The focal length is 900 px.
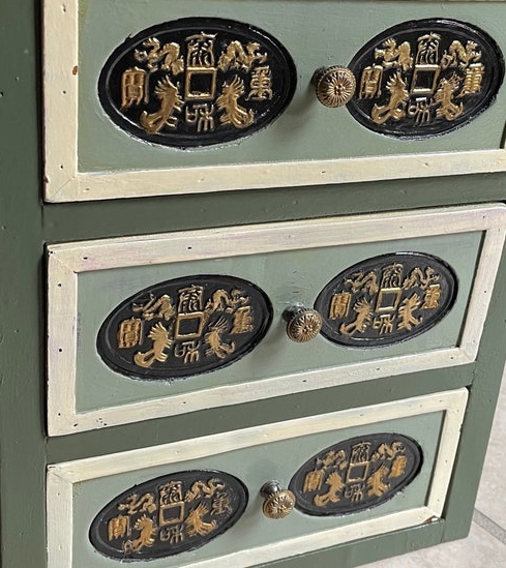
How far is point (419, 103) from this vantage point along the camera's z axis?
2.03 ft

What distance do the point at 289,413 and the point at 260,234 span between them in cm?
17

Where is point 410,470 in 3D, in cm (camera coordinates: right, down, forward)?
(14, 17, 82)

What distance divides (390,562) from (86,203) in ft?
1.61

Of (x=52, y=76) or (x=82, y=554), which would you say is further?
(x=82, y=554)

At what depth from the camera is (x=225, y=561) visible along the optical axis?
78 centimetres

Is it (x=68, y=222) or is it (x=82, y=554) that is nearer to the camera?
(x=68, y=222)

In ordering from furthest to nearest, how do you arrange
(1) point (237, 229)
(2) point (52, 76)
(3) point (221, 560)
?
(3) point (221, 560)
(1) point (237, 229)
(2) point (52, 76)

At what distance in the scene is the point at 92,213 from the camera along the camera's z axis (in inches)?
22.5

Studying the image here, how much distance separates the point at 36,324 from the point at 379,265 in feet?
0.85

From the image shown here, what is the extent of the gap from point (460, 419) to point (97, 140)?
44cm

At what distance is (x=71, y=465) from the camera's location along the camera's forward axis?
0.66 metres

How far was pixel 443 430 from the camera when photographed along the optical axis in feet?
2.64

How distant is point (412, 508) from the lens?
846mm

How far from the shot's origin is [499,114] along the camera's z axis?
65 centimetres

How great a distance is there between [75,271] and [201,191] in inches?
3.8

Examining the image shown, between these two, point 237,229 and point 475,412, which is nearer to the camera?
point 237,229

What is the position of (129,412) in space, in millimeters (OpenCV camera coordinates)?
(-89, 92, 654)

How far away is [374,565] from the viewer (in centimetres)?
85

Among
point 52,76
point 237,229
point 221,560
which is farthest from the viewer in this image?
point 221,560

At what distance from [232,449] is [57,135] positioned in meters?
0.31

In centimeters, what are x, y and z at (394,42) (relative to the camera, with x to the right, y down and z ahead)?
(9, -16, 59)

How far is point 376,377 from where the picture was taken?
74 centimetres
